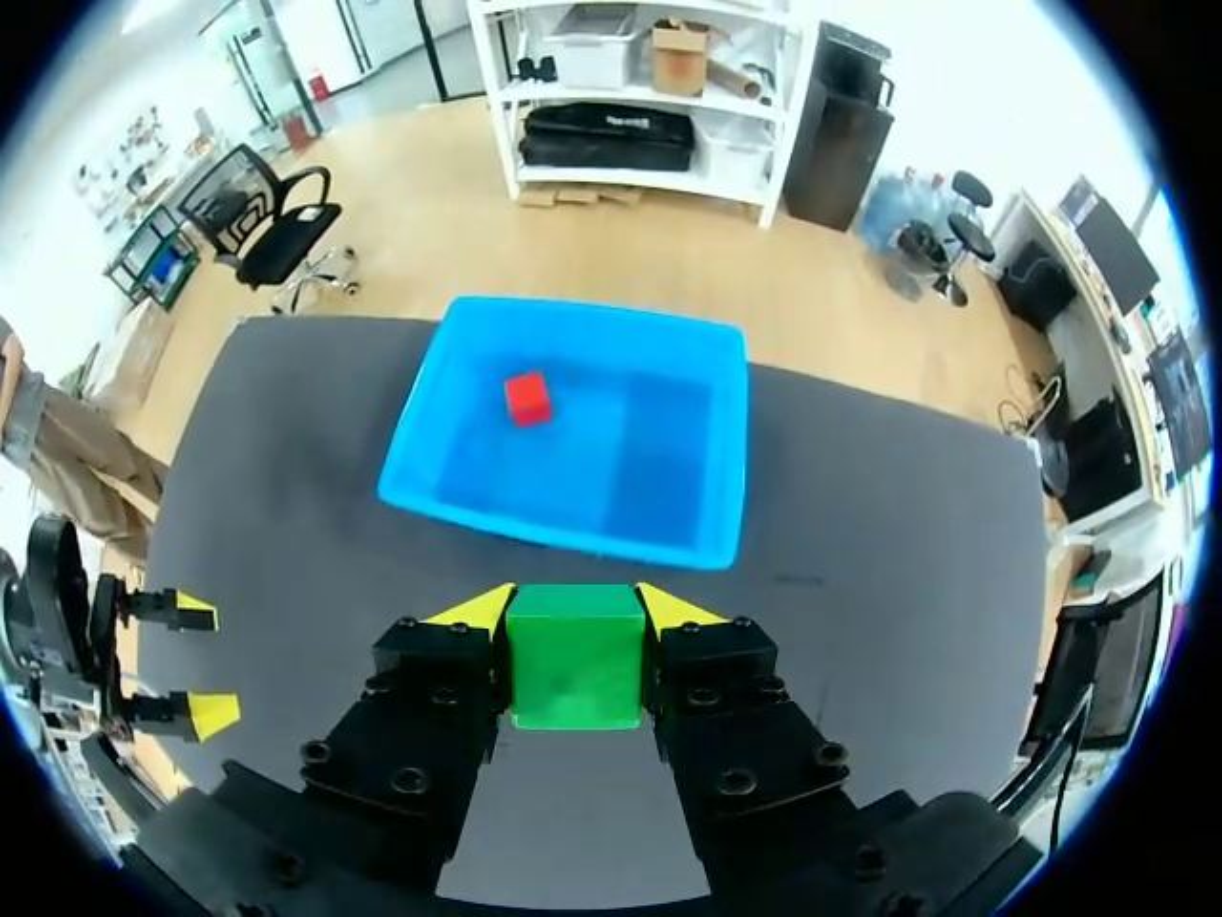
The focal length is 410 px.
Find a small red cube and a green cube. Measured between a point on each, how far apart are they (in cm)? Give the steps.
Small red cube: at (527, 398), depth ≈ 30.3 cm
Green cube: at (573, 660), depth ≈ 8.7 cm
Gap in the image plane ≈ 9.7 cm
Depth gap = 30.3 - 8.7 = 21.6 cm
Distance = √(gap in the image plane² + depth gap²) = √(9.7² + 21.6²) = 23.7 cm
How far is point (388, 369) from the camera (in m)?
0.373
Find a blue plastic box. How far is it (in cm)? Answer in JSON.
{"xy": [554, 532], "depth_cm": 22.5}
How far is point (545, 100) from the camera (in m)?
1.360
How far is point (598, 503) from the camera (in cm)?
30.0
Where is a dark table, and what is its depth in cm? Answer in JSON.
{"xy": [860, 574], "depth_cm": 26.4}
